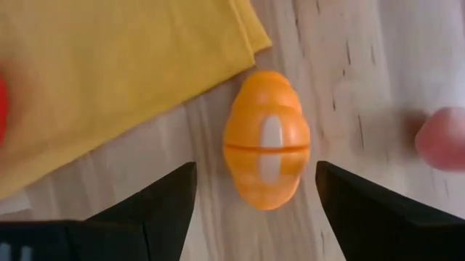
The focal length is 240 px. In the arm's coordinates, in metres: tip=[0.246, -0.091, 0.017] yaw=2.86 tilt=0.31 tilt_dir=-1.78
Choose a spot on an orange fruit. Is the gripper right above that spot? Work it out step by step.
Orange fruit: pixel (267, 138)
Where the gripper would land: (260, 170)
Gap right in the picture: about 0.003 m
Gap up in the picture: about 0.016 m
Picture right, in the arm's axes = (cos(yaw), sin(yaw)) = (cos(2.86), sin(2.86)) = (-0.961, 0.278)
Picture up, in the arm's axes = (-sin(yaw), cos(yaw)) = (-0.278, -0.961)
Move = gap right * picture right + gap up * picture up = 0.003 * (-0.961, 0.278) + 0.016 * (-0.278, -0.961) = (-0.007, -0.015) m
Target = tip + move = (0.246, -0.091) + (-0.007, -0.015) = (0.239, -0.106) m
Length of the move = sqrt((-0.007)^2 + (-0.015)^2) = 0.017 m
Lined up (within 0.02 m)? 0.017 < 0.02, so yes
